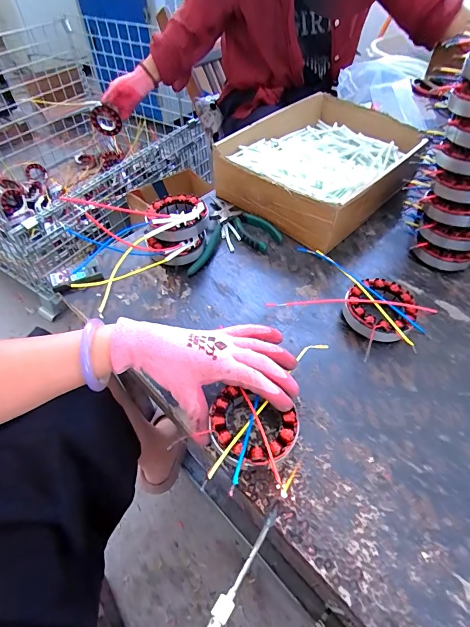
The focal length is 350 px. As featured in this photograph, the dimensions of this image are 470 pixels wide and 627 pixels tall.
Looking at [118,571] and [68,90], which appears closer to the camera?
[118,571]

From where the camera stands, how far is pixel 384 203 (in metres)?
0.608

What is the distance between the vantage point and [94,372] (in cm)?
33.1

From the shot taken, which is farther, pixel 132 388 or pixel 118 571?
pixel 118 571

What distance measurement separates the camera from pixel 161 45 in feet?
3.011

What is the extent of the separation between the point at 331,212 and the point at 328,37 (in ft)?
2.252

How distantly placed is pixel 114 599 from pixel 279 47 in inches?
51.68

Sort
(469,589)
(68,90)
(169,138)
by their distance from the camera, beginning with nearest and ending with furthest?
1. (469,589)
2. (169,138)
3. (68,90)

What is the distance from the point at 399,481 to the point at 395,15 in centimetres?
108.6

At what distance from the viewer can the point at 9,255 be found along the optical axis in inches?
43.05

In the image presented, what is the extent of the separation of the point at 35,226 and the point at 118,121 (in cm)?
37.8

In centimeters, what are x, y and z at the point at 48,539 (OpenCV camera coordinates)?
(-19.0, 23.1, 35.9)

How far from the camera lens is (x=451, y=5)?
2.670 feet

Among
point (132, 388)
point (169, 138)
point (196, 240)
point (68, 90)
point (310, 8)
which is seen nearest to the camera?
point (196, 240)

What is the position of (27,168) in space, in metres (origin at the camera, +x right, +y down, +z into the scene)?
(-0.839, -0.586, 1.425)

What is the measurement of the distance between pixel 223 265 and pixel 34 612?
43.8cm

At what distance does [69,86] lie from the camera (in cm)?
142.6

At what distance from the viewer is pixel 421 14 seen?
842 millimetres

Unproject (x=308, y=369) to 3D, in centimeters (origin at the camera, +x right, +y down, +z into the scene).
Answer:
(8.6, 6.6, 41.3)

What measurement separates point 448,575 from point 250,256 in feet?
1.362

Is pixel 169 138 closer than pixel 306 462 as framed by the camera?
No

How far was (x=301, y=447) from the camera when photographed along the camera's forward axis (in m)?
0.355

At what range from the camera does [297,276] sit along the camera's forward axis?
0.508m
